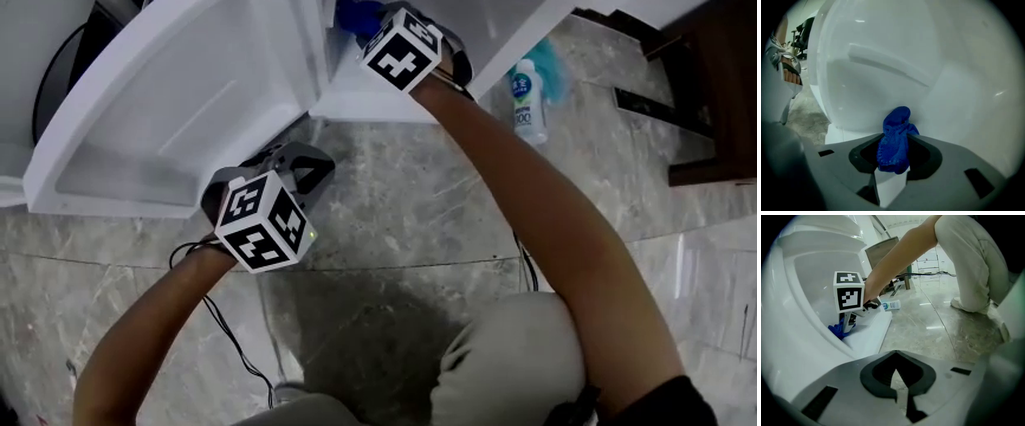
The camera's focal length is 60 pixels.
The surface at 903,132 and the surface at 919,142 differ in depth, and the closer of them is the surface at 919,142.
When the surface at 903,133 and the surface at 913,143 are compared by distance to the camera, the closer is the surface at 913,143.
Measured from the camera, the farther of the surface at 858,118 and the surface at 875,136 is the surface at 858,118.
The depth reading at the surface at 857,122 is 11 cm.
